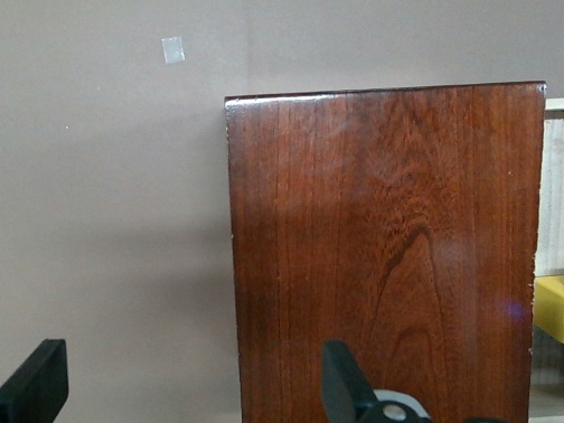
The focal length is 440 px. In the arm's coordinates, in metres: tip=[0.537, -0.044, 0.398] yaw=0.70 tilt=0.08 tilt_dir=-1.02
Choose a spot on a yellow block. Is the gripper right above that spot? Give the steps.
Yellow block: pixel (554, 302)
Spot straight below the gripper: (216, 187)
Gap right in the picture ≈ 0.338 m
Gap up in the picture ≈ -0.098 m
Picture right, in the arm's axes = (cos(yaw), sin(yaw)) = (cos(0.70), sin(0.70)) = (0.765, 0.644)
Picture up, in the arm's axes = (-sin(yaw), cos(yaw)) = (-0.644, 0.765)
Move = gap right × picture right + gap up × picture up = 0.338 × (0.765, 0.644) + (-0.098) × (-0.644, 0.765) = (0.322, 0.143) m
Goal = tip + move = (0.537, -0.044) + (0.322, 0.143) = (0.859, 0.099) m
Length of the move = √(0.322² + 0.143²) = 0.352 m
Lined up (within 0.02 m)? 0.352 ≥ 0.02, so no
